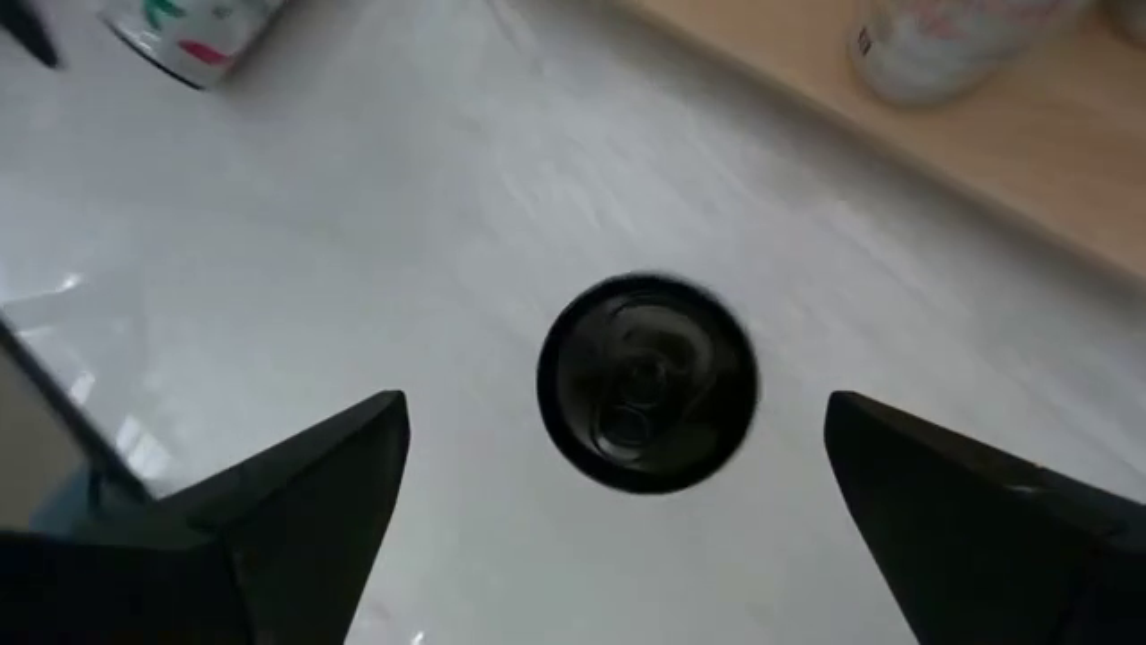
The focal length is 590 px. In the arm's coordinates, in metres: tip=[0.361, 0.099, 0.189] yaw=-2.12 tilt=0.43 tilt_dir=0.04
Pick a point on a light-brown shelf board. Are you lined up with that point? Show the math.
Light-brown shelf board: pixel (1032, 144)
Spot straight below the gripper: (647, 396)
Error right in the picture: about 0.134 m
Error up in the picture: about 0.087 m
Picture right, in the arm's axes = (cos(yaw), sin(yaw)) = (cos(-2.12), sin(-2.12)) = (-0.522, -0.853)
Picture up, in the arm's axes = (-sin(yaw), cos(yaw)) = (0.853, -0.522)
Move = error right * picture right + error up * picture up = 0.134 * (-0.522, -0.853) + 0.087 * (0.853, -0.522) = (0.004, -0.160) m
Target = tip + move = (0.361, 0.099) + (0.004, -0.160) = (0.365, -0.061) m
Distance to move = sqrt(0.004^2 + (-0.160)^2) = 0.160 m
Lined up (within 0.02 m)? 0.160 >= 0.02, so no
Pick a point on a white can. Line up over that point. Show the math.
White can: pixel (928, 45)
Spot straight below the gripper: (647, 396)
Error right in the picture: about 0.084 m
Error up in the picture: about 0.109 m
Picture right, in the arm's axes = (cos(yaw), sin(yaw)) = (cos(-2.12), sin(-2.12)) = (-0.522, -0.853)
Picture up, in the arm's axes = (-sin(yaw), cos(yaw)) = (0.853, -0.522)
Move = error right * picture right + error up * picture up = 0.084 * (-0.522, -0.853) + 0.109 * (0.853, -0.522) = (0.049, -0.129) m
Target = tip + move = (0.361, 0.099) + (0.049, -0.129) = (0.410, -0.030) m
Distance to move = sqrt(0.049^2 + (-0.129)^2) = 0.138 m
Already lined up (within 0.02 m)? 0.138 >= 0.02, so no
